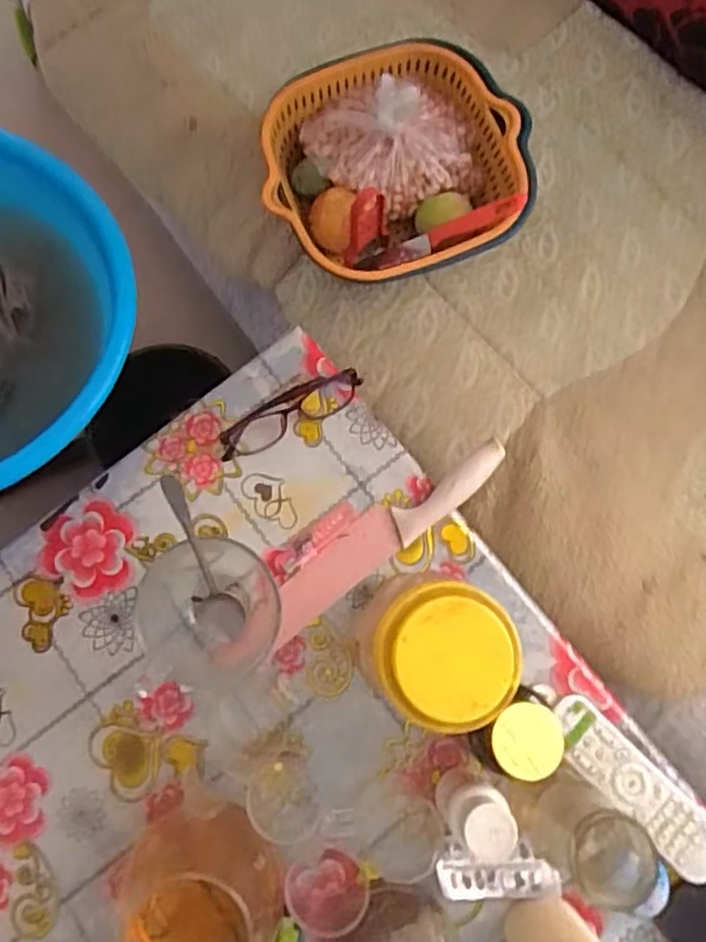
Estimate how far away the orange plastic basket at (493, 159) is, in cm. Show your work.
Endpoints: (263, 161), (530, 161)
True size ≈ 27.1 cm
Size in the image = 530 − 263 = 267 px
Focal length ≈ 700 px
Distance = focal length × true size ÷ size in the image = 700 × 27.1 ÷ 267 = 71.0 cm
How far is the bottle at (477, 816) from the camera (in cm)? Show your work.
Endpoints: (455, 768), (498, 863)
True size ≈ 7.8 cm
Size in the image = √((498 − 455)² + (863 − 768)²) = 104 px
Distance = focal length × true size ÷ size in the image = 700 × 7.8 ÷ 104 = 52.5 cm
